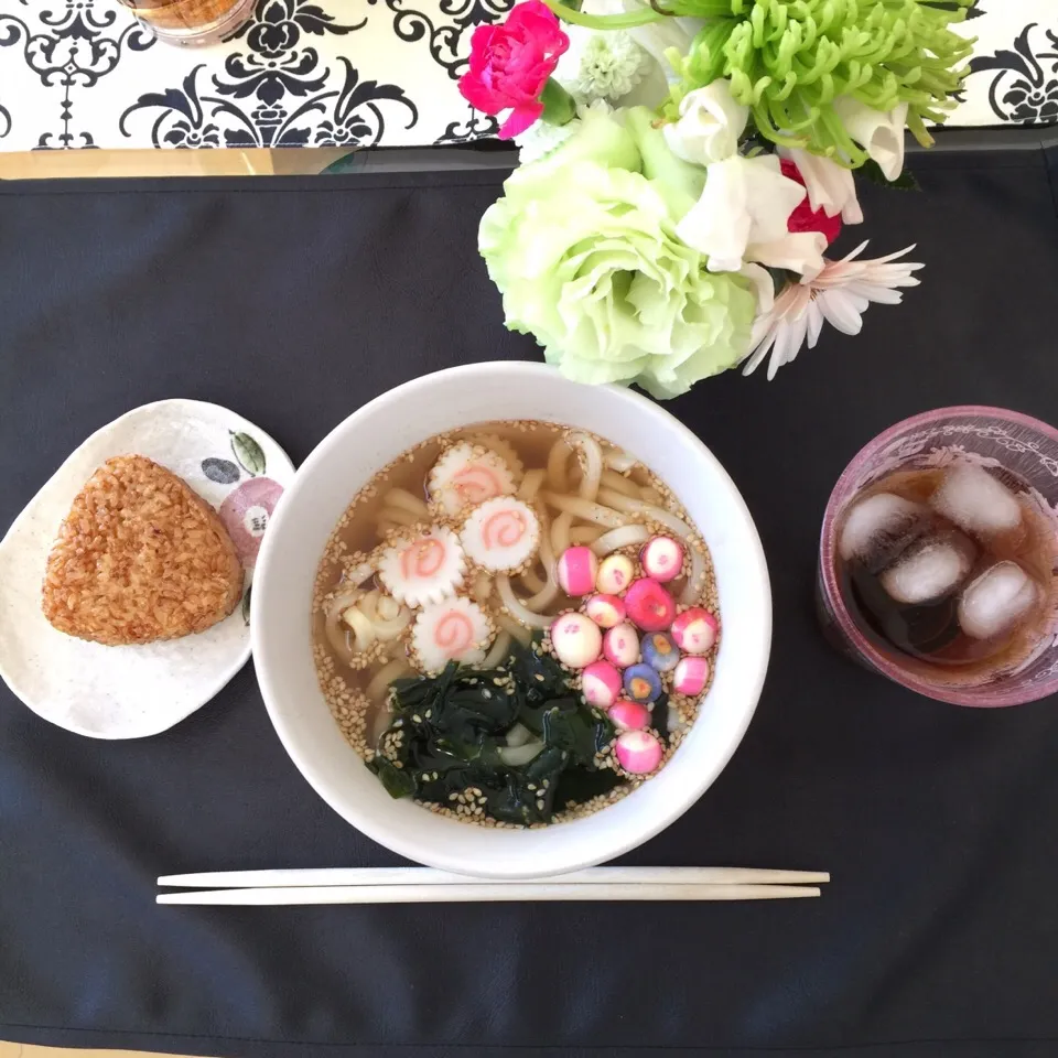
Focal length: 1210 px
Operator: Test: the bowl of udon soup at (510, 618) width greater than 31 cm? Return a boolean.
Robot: false
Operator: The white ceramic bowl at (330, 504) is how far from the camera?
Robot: 39.0 cm
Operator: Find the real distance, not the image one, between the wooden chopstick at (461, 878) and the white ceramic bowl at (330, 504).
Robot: 13.1 cm
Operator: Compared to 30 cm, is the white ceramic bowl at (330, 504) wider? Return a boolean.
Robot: false
